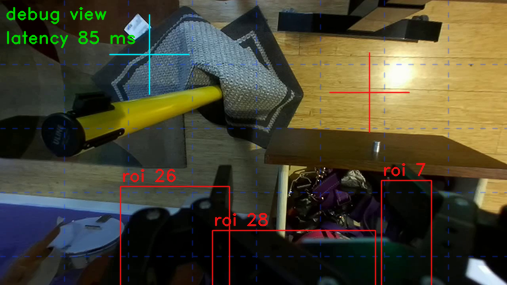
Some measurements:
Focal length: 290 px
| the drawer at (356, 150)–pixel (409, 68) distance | 1.00 metres. |
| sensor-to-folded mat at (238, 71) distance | 1.17 metres. |
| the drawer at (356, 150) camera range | 0.50 metres. |
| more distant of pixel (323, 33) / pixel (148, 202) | Pixel (148, 202). |
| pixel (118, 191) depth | 1.67 metres. |
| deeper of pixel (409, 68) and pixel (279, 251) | Pixel (409, 68). |
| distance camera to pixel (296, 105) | 1.41 metres. |
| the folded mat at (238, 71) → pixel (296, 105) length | 0.37 metres. |
